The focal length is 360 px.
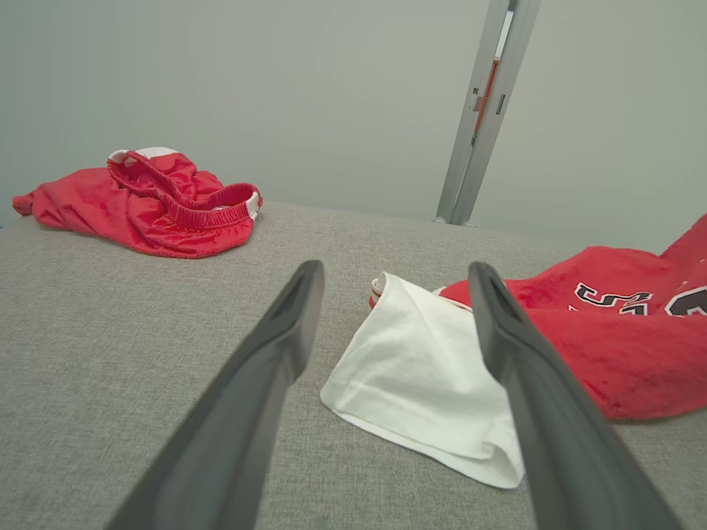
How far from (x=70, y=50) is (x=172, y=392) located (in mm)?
704

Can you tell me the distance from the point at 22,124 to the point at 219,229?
65.3cm

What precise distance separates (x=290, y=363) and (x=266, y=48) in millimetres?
655

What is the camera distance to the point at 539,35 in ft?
1.819

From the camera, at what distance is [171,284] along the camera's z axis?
0.934ft

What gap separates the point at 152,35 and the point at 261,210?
0.431 metres

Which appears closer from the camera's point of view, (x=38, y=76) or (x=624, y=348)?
(x=624, y=348)

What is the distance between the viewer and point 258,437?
0.219ft

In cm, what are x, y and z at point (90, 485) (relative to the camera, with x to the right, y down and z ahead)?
(-12.0, 10.1, 17.1)

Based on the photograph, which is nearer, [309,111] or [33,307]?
[33,307]

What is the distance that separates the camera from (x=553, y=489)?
5.5 cm

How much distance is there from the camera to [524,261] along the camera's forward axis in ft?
1.222

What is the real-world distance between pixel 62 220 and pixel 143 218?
0.264 ft

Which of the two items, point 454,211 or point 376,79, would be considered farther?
point 454,211

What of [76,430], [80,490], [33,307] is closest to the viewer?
[80,490]

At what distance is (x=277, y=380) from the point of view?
0.074 m

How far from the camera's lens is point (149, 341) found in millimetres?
238

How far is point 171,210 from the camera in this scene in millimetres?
327

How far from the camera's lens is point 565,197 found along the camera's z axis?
70.8cm

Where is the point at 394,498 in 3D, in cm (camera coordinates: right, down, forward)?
(2.0, 11.5, 17.6)

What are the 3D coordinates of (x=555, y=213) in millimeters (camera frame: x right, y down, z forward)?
(431, -111, 728)

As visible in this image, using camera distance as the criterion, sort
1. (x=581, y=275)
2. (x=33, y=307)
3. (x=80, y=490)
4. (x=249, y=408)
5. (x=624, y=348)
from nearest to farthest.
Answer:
(x=249, y=408)
(x=80, y=490)
(x=624, y=348)
(x=33, y=307)
(x=581, y=275)

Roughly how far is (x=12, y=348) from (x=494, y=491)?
0.290m
